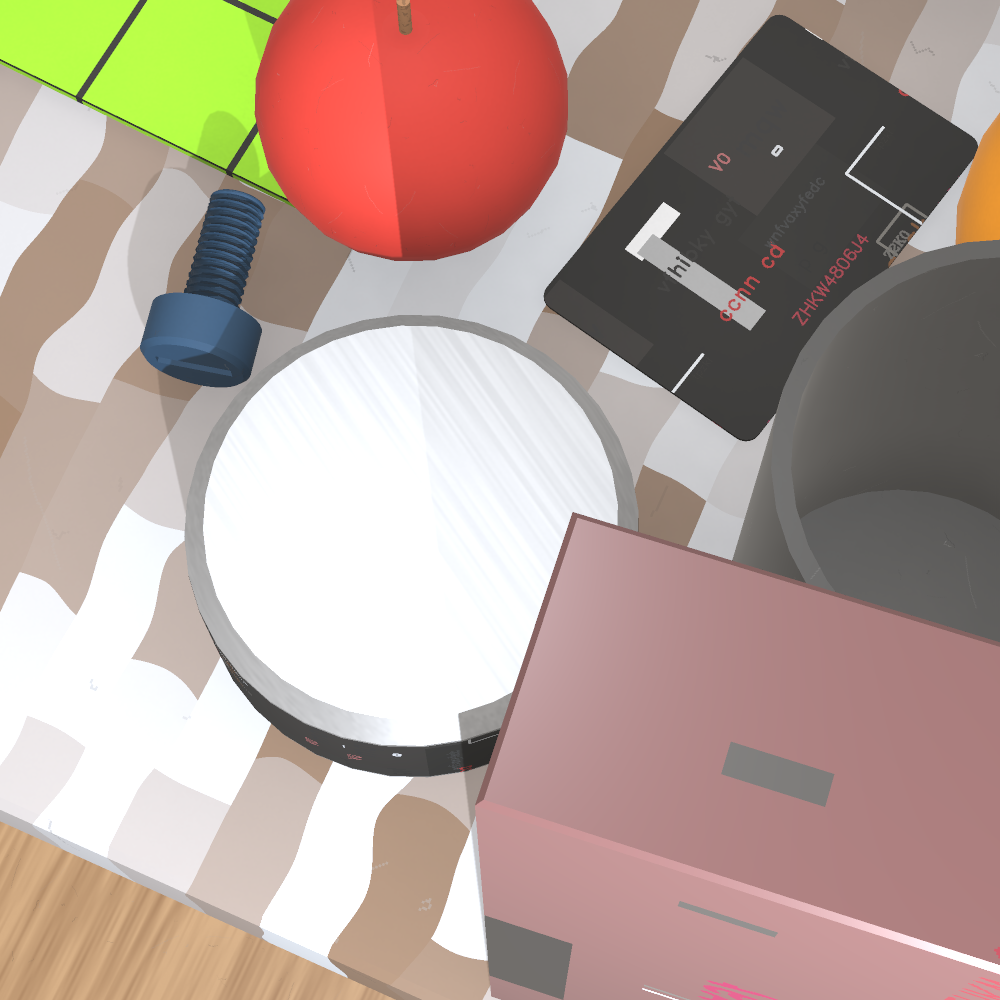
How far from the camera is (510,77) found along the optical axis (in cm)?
43.2

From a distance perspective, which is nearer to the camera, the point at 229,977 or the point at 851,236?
the point at 851,236

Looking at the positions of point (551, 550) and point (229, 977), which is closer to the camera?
point (551, 550)

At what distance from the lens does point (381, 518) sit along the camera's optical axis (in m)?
0.42

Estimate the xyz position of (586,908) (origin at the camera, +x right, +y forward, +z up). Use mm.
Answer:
(11, 300, -54)

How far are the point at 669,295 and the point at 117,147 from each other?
0.400 ft

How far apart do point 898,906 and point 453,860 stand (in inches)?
7.61

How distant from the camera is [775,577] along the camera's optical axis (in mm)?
267

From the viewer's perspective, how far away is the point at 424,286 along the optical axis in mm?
477

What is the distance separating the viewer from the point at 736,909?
26.7 centimetres

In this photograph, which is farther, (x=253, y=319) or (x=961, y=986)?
(x=253, y=319)

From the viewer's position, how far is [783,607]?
265 mm

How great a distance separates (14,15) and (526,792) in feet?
0.97

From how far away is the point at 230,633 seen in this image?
418mm

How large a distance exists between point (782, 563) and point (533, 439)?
92 millimetres

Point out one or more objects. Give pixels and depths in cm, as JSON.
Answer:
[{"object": "can", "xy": [394, 533], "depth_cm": 42.3}]

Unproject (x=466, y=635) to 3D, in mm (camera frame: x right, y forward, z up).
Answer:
(-6, 417, -25)

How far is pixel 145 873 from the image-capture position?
1.443 feet
